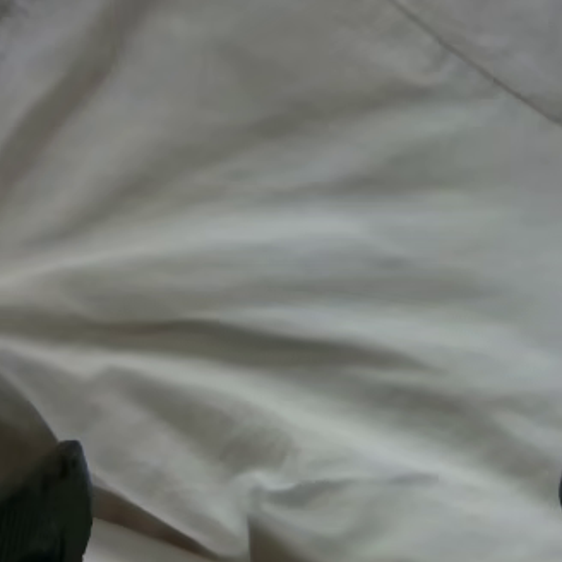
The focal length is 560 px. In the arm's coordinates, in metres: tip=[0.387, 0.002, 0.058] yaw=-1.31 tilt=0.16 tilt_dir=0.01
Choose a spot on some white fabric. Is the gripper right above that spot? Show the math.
White fabric: at (247, 239)
Where the gripper would land: (318, 318)
Error right in the image ≈ -0.020 m
Error up in the image ≈ 0.024 m
Image right, in the arm's axes = (cos(yaw), sin(yaw)) = (cos(-1.31), sin(-1.31)) = (0.258, -0.966)
Image up, in the arm's axes = (-sin(yaw), cos(yaw)) = (0.966, 0.258)
Move = error right * image right + error up * image up = -0.020 * (0.258, -0.966) + 0.024 * (0.966, 0.258) = (0.018, 0.026) m
New position = tip + move = (0.387, 0.002) + (0.018, 0.026) = (0.405, 0.028) m
Distance to move = sqrt(0.018^2 + 0.026^2) = 0.032 m
Lined up (within 0.02 m)? 0.032 >= 0.02, so no
